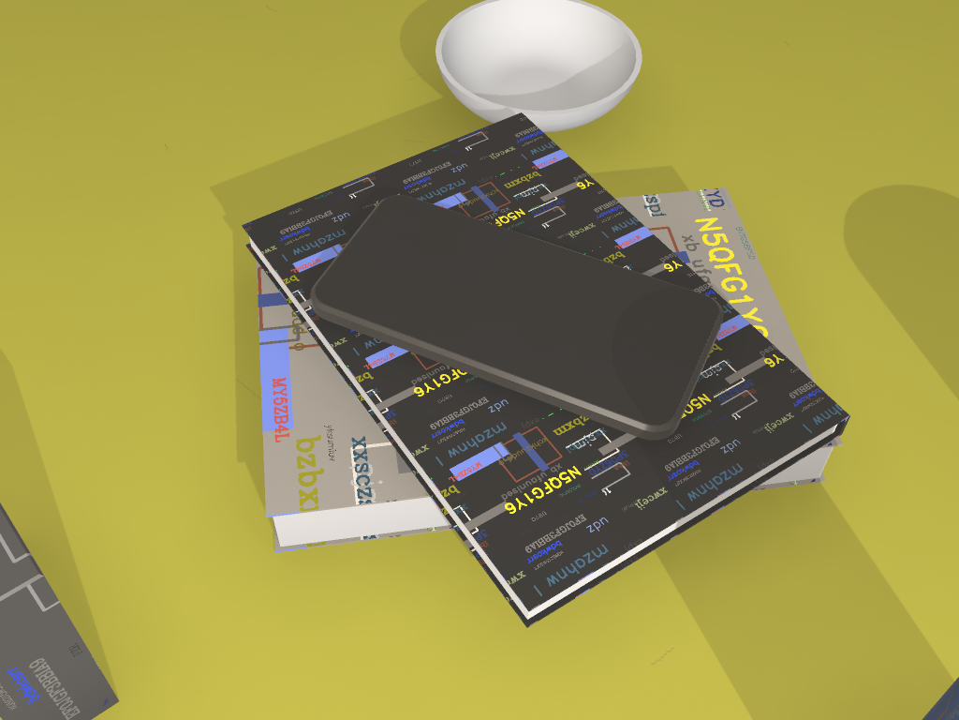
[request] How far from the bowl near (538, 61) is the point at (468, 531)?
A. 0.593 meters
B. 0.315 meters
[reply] B. 0.315 meters
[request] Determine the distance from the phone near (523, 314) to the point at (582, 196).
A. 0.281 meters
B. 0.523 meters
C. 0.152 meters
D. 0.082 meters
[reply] D. 0.082 meters
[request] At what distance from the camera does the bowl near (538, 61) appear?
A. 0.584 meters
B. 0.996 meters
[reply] A. 0.584 meters
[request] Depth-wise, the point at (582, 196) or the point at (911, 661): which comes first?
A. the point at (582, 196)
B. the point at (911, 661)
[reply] B. the point at (911, 661)
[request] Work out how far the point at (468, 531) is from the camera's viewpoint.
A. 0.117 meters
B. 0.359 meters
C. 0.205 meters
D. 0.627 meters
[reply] B. 0.359 meters
